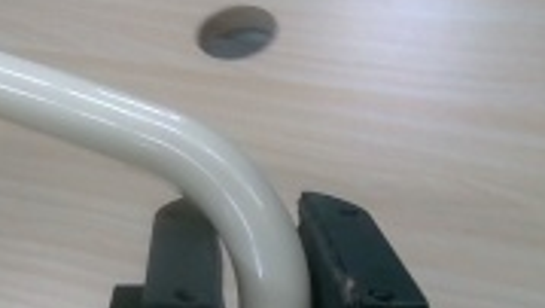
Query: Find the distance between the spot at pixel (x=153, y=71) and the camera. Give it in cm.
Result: 39.9 cm
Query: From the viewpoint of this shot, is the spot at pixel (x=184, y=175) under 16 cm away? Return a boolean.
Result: True
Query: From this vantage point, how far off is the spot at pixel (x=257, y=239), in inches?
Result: 3.2 in
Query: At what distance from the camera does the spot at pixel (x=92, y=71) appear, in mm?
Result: 405 mm
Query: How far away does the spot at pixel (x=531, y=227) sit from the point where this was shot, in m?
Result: 0.310 m
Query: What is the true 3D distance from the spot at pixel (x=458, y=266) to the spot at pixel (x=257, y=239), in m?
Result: 0.236 m
